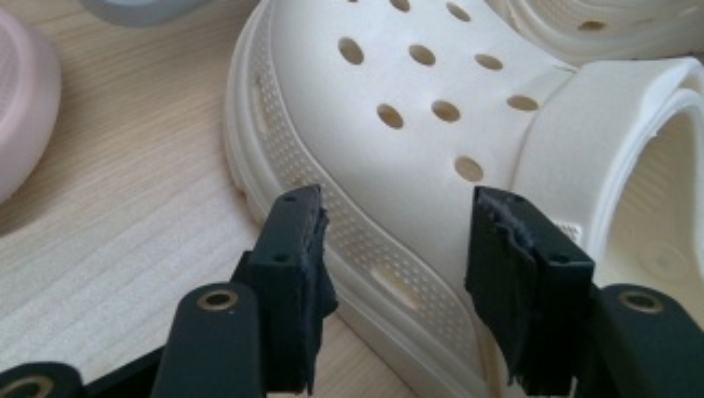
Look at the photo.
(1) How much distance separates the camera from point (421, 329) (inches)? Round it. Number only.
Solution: 6
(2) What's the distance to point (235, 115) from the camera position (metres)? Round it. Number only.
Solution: 0.17
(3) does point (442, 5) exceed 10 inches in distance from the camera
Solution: No.
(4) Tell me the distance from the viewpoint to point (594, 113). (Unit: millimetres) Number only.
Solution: 113
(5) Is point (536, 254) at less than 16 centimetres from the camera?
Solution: Yes.
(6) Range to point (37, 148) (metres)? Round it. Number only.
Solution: 0.15
